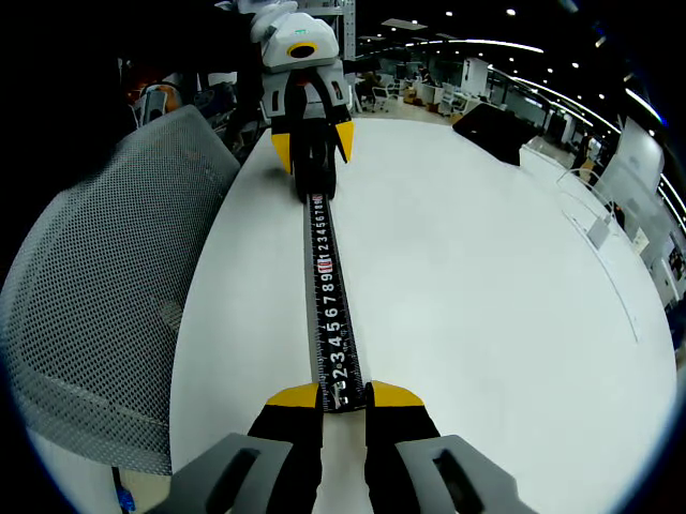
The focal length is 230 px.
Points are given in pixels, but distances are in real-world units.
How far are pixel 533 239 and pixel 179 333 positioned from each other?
15.71 inches

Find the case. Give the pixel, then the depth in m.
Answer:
[312, 160], 0.228 m

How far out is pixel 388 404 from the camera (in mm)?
81

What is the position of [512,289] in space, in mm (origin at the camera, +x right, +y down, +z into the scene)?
(159, 17, 172)

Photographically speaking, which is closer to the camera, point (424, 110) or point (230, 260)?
point (230, 260)

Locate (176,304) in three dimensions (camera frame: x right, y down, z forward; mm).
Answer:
(-169, 33, 180)

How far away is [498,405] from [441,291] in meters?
0.10

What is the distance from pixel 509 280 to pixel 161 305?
335 mm

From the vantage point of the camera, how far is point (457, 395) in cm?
12.2

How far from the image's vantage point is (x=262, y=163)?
1.067 ft

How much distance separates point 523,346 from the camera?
138 millimetres

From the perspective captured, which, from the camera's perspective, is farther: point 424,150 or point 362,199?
point 424,150

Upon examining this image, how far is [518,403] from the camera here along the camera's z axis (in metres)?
0.11

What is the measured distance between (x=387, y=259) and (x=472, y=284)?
0.08 meters

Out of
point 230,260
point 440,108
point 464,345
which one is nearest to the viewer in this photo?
point 464,345

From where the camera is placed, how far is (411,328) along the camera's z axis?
0.15 metres

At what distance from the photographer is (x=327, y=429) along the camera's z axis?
0.362 ft

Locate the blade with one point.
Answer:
[325,299]

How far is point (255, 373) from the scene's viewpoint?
0.435ft
